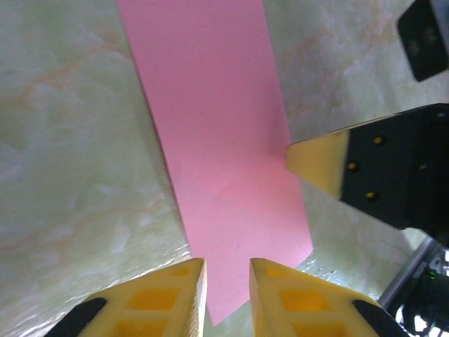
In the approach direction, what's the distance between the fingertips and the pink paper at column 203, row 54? Approx. 9.9 cm.
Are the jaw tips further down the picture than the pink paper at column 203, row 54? Yes.
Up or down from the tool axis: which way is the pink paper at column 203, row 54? Up.
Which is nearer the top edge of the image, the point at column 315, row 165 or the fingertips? The point at column 315, row 165.
